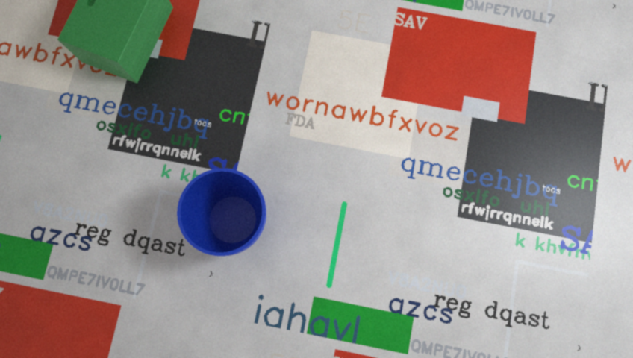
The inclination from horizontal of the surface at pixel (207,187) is 80 deg.
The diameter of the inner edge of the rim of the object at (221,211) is 7cm.
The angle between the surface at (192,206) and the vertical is 9 deg.
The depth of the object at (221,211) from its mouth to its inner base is 6cm.
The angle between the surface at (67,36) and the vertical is 90 deg.
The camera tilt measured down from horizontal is 79 deg.
